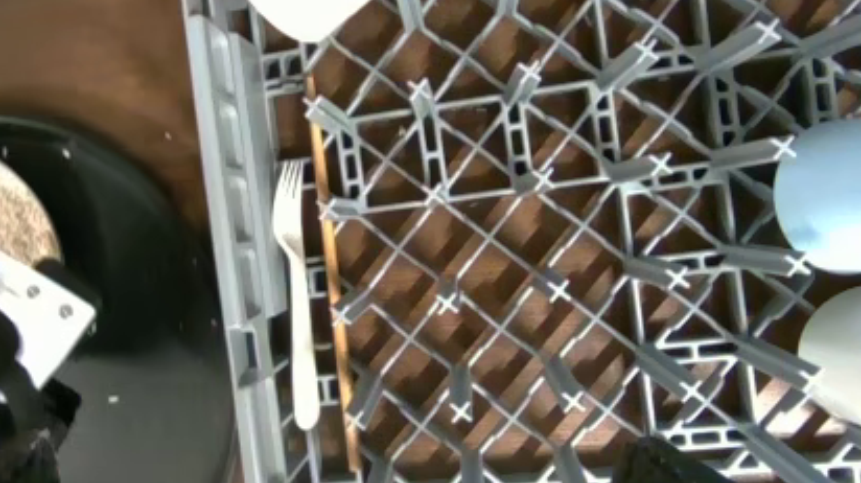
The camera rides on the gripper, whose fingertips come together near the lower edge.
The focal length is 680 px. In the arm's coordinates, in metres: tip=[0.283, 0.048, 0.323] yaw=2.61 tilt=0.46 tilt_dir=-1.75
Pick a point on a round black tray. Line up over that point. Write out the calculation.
Round black tray: pixel (147, 452)
Spot straight below the gripper: (431, 282)
Offset right in the image ≈ -0.189 m
Offset up in the image ≈ -0.119 m
Image right, in the arm's axes = (cos(yaw), sin(yaw)) = (cos(2.61), sin(2.61)) = (-0.862, 0.507)
Image up, in the arm's axes = (-sin(yaw), cos(yaw)) = (-0.507, -0.862)
Move = offset right * image right + offset up * image up = -0.189 * (-0.862, 0.507) + (-0.119) * (-0.507, -0.862) = (0.223, 0.007) m
New position = tip + move = (0.283, 0.048) + (0.223, 0.007) = (0.506, 0.055) m
Distance to move = sqrt(0.223^2 + 0.007^2) = 0.223 m
Lined up already (within 0.02 m)? 0.223 >= 0.02, so no
